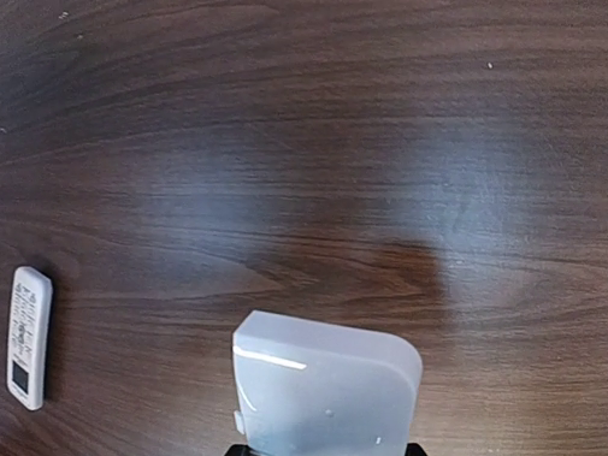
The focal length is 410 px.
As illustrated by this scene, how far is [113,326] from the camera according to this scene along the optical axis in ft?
0.94

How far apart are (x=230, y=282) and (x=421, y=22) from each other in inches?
8.07

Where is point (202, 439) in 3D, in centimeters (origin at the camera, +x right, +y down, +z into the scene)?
(-7.3, 15.0, 25.8)

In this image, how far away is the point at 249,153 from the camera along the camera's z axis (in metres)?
0.26

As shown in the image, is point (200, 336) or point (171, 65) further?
point (171, 65)

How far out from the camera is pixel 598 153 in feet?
0.62

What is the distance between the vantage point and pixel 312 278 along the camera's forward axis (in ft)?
0.79

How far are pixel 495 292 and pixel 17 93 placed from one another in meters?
0.48

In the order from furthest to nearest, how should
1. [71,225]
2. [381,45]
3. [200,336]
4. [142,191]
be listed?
1. [71,225]
2. [142,191]
3. [200,336]
4. [381,45]

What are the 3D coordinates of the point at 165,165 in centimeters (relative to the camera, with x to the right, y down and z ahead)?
(-9.8, -4.5, 27.8)

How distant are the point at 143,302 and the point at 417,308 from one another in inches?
7.45

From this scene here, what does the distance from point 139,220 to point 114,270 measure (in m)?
0.04

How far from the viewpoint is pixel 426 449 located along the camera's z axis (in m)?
0.21

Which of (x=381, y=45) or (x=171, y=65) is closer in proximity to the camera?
(x=381, y=45)

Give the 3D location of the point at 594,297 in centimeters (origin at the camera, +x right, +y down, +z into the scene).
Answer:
(16.3, 3.8, 18.7)

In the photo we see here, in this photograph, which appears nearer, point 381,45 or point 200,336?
point 381,45

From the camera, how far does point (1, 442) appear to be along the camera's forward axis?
350 millimetres

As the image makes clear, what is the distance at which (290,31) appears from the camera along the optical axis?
0.25 metres

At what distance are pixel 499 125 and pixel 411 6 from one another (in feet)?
0.31

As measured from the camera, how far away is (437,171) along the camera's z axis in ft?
0.72

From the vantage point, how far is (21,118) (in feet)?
1.14

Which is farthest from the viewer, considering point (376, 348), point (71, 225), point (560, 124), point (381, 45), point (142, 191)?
point (71, 225)

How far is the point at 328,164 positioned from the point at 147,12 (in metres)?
0.22
